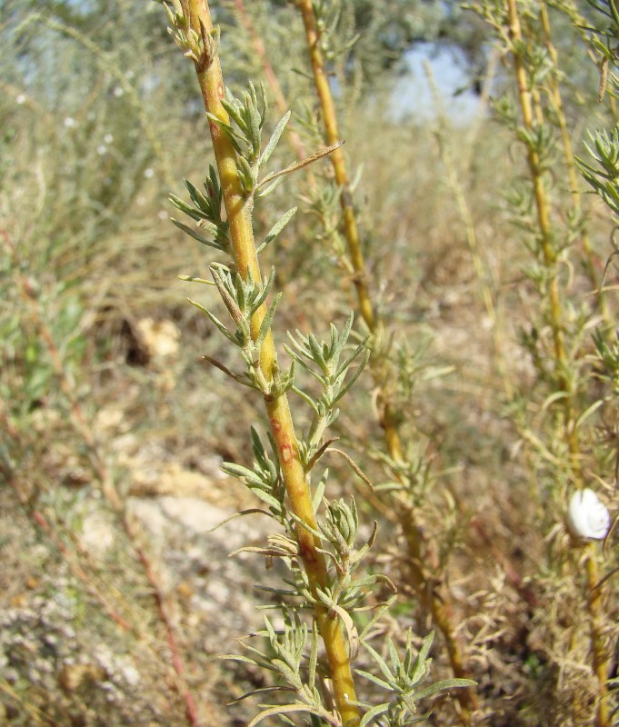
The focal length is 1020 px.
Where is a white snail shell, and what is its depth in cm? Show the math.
Pixel: (588, 515)
Edges: (577, 492), (598, 539)
Apparent size = √((598 − 577)² + (539 − 492)²) = 51 px
Actual size ≈ 1.3 cm
Distance = focal length × actual size / apparent size = 1020 × 1.3 / 51 = 26.0 cm
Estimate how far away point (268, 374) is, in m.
0.204
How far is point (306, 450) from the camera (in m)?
0.211
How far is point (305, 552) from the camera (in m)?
0.211
